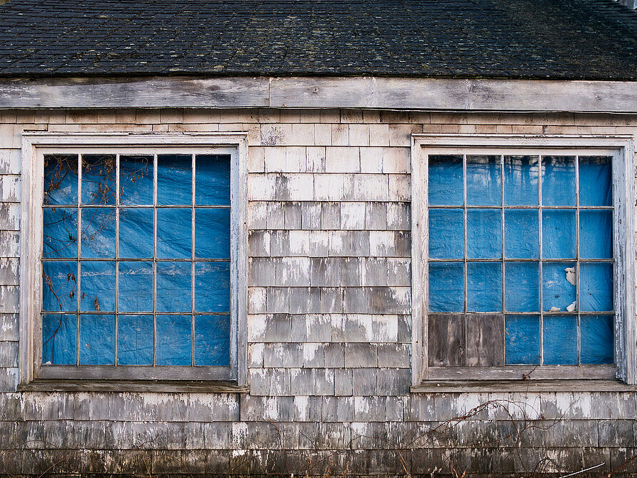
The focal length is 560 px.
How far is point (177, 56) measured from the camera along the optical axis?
13.2 ft

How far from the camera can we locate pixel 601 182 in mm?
3939

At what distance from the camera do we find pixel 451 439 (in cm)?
380

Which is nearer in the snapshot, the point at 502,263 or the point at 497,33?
the point at 502,263

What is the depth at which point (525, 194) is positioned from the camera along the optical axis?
12.9 feet

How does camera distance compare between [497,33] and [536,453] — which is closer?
[536,453]

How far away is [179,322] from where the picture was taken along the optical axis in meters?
3.89

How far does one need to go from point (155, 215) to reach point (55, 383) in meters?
1.33

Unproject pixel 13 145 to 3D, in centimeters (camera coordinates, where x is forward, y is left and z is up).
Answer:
(385, 210, 65)

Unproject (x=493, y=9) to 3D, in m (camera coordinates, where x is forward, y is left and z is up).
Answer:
(5.60, -1.77, 2.32)

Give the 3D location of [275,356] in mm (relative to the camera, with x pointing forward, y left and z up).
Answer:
(3797, 295, -799)

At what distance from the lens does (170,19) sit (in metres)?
5.16

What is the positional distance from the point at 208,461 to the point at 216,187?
1869 millimetres

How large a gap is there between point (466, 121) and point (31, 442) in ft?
12.1

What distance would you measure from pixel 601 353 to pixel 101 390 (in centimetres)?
348

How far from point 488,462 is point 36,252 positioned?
343 cm

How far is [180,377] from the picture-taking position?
385cm

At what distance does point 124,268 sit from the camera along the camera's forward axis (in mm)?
3898

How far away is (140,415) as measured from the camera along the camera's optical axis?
380 cm

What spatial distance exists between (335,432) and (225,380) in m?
0.83
